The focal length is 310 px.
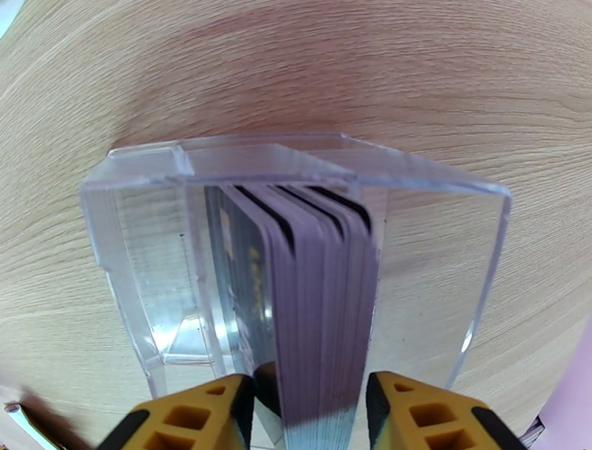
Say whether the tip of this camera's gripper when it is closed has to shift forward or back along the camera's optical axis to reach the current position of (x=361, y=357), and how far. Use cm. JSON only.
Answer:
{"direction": "back", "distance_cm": 2.1}

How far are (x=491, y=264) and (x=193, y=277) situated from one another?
145mm

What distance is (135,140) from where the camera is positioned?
0.329 feet

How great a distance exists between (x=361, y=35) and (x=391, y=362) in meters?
0.16

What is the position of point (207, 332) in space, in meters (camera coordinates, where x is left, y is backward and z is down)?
(0.047, -0.137, 0.047)

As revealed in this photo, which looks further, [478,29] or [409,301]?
[409,301]

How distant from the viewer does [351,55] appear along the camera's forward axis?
97 mm

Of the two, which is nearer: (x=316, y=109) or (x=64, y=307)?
(x=316, y=109)

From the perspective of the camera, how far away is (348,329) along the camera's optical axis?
6.5 centimetres

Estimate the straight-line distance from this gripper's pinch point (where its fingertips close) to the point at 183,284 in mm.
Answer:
71

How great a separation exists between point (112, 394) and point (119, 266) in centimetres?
11.0

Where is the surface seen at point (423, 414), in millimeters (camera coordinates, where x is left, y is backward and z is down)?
(-32, -68, 49)

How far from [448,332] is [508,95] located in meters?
0.13

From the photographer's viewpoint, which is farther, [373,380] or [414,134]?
[414,134]

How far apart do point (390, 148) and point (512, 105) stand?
0.225ft

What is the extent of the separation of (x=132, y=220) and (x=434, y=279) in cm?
13.7

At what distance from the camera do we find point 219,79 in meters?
0.10

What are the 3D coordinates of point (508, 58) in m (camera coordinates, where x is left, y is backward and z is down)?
(-0.092, -0.099, -0.079)

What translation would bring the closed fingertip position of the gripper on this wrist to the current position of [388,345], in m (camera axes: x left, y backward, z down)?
(-0.041, -0.062, 0.010)

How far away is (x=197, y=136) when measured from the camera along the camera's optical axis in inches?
4.07

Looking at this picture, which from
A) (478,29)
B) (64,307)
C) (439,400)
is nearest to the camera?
(439,400)

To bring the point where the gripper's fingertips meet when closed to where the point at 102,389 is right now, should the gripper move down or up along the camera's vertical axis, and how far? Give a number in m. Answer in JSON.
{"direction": "down", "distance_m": 0.057}

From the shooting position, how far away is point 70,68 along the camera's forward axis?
8.3cm

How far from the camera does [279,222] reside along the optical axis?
2.27 inches

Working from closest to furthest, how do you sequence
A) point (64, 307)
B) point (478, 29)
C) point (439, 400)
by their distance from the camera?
1. point (439, 400)
2. point (478, 29)
3. point (64, 307)

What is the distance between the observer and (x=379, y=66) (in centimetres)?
10.0

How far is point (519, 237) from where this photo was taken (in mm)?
136
